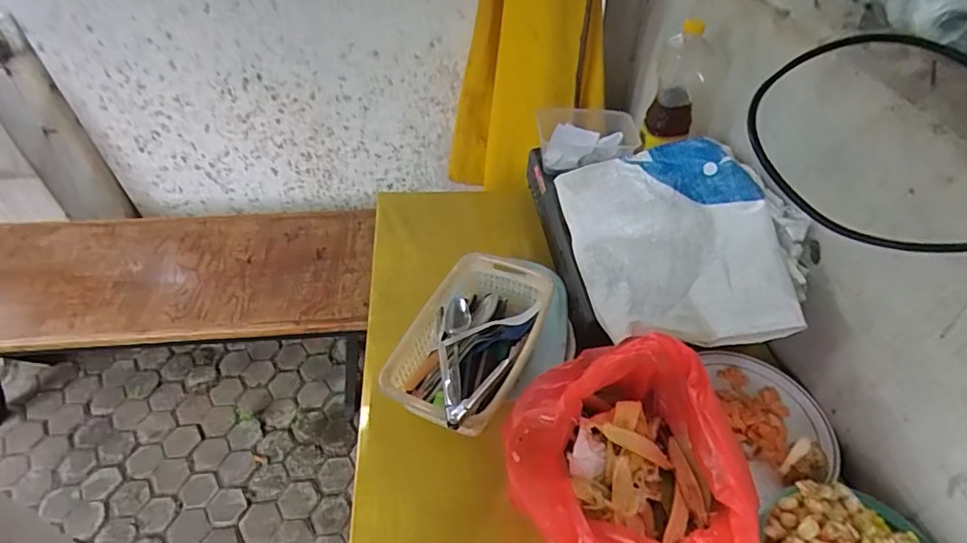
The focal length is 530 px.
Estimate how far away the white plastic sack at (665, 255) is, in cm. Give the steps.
Edges: (652, 148), (707, 347)
True size ≈ 29.8 cm
Size in pixels = √((707 − 652)² + (347 − 148)²) = 206 px
Depth = focal length × true size / size in pixels = 530 × 29.8 / 206 = 76.7 cm
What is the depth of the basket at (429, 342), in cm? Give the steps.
Edges: (517, 264), (420, 417)
True size ≈ 23.1 cm
Size in pixels = √((517 − 420)² + (417 − 264)²) = 181 px
Depth = focal length × true size / size in pixels = 530 × 23.1 / 181 = 67.6 cm
